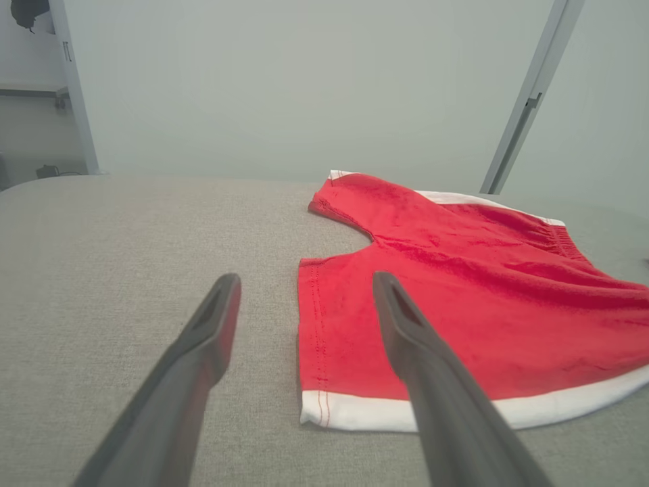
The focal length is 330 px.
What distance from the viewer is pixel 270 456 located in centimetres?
18.2

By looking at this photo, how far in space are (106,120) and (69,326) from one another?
672 millimetres

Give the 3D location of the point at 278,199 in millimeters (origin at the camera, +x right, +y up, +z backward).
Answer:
(-61, 58, -438)

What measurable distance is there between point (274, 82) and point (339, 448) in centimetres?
72.2

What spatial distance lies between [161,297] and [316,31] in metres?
0.647

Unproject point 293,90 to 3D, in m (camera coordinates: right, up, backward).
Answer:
(-0.069, 0.338, -0.738)

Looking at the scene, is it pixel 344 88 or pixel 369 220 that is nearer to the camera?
pixel 369 220

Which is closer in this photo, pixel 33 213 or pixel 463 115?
pixel 33 213

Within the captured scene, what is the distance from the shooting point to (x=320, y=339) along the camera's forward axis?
23.1 centimetres

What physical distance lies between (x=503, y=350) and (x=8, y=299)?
15.11 inches

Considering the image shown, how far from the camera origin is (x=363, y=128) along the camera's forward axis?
80.0cm

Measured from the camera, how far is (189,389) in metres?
0.066

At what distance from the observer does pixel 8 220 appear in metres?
0.328

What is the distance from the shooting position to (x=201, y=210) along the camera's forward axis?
1.283 feet

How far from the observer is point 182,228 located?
348 mm

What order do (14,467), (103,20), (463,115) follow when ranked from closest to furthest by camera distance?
(14,467), (103,20), (463,115)

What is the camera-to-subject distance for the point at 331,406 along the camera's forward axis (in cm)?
19.8

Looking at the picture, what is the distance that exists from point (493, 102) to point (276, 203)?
2.175 feet

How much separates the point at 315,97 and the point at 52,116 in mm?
2291

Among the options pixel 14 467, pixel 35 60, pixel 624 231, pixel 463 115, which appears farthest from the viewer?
pixel 35 60

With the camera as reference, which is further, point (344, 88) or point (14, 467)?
point (344, 88)

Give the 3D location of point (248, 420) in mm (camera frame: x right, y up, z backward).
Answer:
(-47, -108, -195)

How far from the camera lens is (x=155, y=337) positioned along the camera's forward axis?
0.229m
